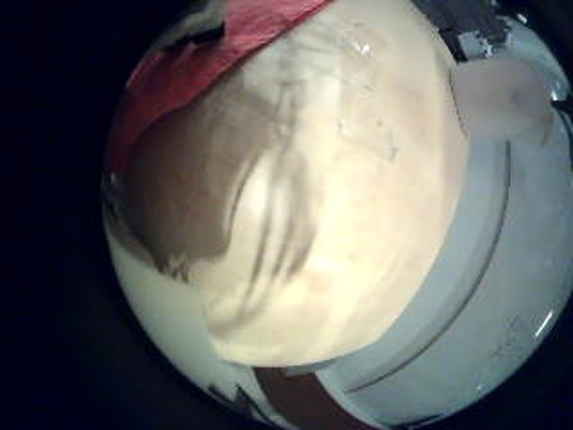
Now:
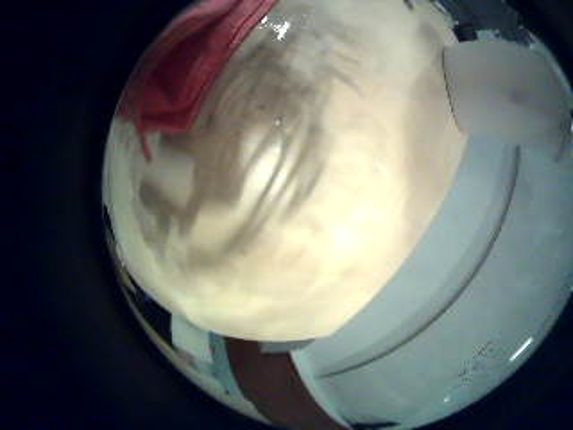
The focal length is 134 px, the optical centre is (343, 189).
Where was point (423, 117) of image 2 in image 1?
[447, 130]
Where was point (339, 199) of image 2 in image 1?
[415, 195]
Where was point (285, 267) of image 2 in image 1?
[377, 263]
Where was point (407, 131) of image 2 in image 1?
[442, 142]
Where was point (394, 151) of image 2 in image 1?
[438, 157]
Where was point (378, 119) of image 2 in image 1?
[430, 135]
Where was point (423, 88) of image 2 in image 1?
[445, 109]
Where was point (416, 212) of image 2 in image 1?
[447, 204]
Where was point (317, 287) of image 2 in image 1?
[391, 281]
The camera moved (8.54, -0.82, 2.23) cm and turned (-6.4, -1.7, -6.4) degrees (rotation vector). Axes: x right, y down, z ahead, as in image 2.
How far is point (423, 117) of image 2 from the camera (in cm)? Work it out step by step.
In image 1: (447, 130)
Lens distortion: too large to triangulate
Depth ~ 12.7 cm
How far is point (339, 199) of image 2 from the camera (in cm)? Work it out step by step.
In image 1: (415, 195)
Lens distortion: small
Corrected for the turn = (415, 195) rotated by (6.4, 1.7, 6.4) degrees = (420, 188)
Shift in x = 420 - 339 = 81 px
Pixels from centre = 420 - 343 = 77 px
Depth = (focal length * move right - pixels from centre * move ahead) / shift = (134 * 8.54 - 77 * 2.23) / 81 = (1144.36 - 171.71) / 81 = 972.65 / 81 = 12.0 cm
